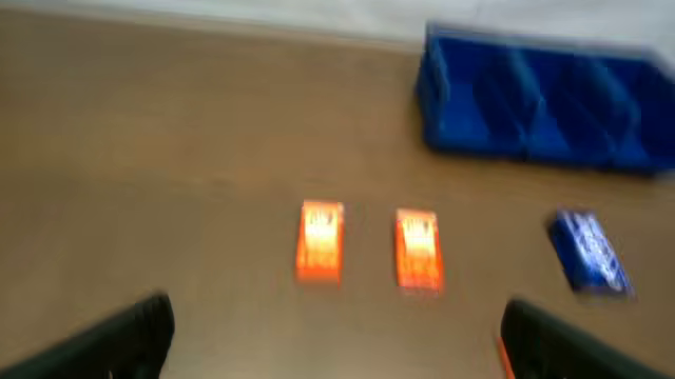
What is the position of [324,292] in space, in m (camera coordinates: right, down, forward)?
(-0.004, 0.081, 0.273)

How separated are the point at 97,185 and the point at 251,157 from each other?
0.479ft

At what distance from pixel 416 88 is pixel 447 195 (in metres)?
0.197

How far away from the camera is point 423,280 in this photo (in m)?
0.285

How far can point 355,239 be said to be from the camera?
30.9 cm

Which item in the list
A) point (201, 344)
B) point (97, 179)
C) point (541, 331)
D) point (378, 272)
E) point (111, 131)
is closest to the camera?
point (541, 331)

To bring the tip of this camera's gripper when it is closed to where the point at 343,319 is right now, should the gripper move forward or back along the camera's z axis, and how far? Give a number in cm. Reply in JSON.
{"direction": "forward", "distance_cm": 16.4}

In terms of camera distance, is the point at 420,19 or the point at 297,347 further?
the point at 420,19

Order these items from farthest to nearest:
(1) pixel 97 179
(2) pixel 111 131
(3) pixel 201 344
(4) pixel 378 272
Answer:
1. (2) pixel 111 131
2. (1) pixel 97 179
3. (4) pixel 378 272
4. (3) pixel 201 344

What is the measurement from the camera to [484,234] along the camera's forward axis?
32.6 cm

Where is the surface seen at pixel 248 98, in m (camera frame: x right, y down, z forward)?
(-0.103, -0.116, 0.431)

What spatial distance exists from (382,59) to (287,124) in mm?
220

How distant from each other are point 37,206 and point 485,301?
1.296ft

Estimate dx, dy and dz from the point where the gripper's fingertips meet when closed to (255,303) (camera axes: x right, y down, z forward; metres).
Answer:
(-0.057, 0.052, 0.166)

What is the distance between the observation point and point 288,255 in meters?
0.291

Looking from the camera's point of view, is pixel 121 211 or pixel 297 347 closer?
pixel 297 347

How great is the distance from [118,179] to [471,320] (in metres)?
0.341

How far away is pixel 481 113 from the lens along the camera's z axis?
444 mm

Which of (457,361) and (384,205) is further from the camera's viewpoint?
(384,205)

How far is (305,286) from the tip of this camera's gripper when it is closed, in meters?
0.185

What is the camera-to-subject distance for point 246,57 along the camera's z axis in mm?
493

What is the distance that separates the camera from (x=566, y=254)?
0.305 m

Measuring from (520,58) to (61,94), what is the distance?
1.764 ft

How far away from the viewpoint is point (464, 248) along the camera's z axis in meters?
0.313

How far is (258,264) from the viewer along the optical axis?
0.929 feet

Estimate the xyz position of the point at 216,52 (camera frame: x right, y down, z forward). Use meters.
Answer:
(-0.165, -0.202, 0.496)

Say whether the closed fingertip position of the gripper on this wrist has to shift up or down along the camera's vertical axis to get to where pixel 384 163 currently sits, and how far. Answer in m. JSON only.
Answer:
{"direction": "up", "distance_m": 0.065}
